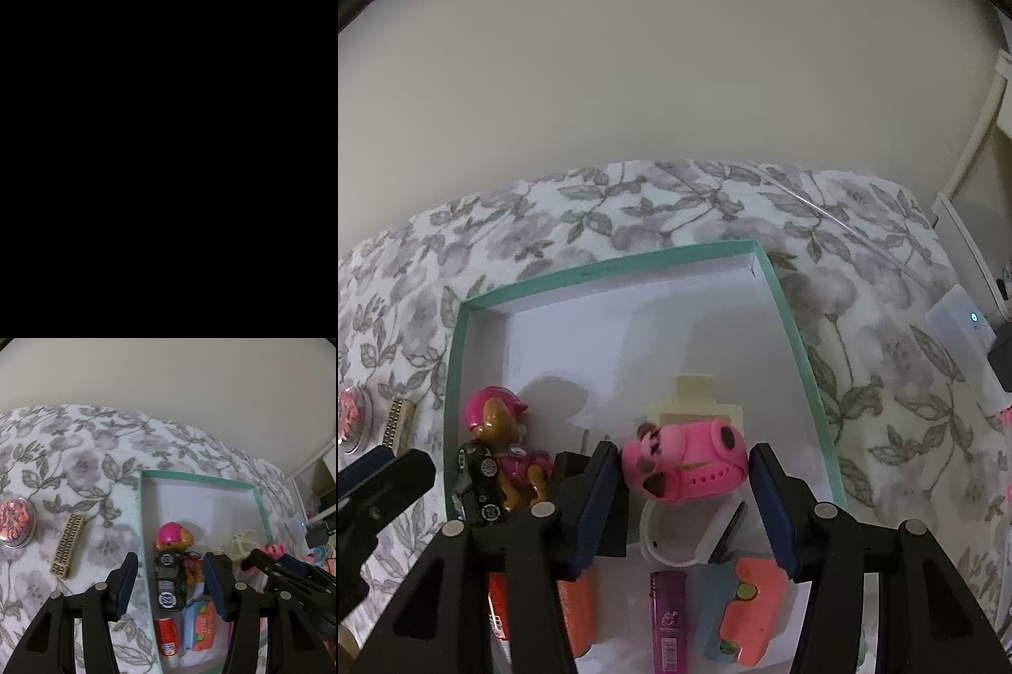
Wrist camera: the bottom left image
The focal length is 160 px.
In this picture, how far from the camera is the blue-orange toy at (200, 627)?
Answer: Approximately 0.143 metres.
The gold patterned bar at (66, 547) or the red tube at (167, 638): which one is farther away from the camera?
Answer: The gold patterned bar, I'd say.
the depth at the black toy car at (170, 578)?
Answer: 0.147 metres, roughly.
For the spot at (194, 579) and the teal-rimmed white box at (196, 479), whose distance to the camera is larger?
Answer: The teal-rimmed white box at (196, 479) is the more distant one.
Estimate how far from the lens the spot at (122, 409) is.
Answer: It's 0.311 metres away.
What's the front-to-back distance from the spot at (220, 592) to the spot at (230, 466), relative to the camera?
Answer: 0.260 metres, approximately.
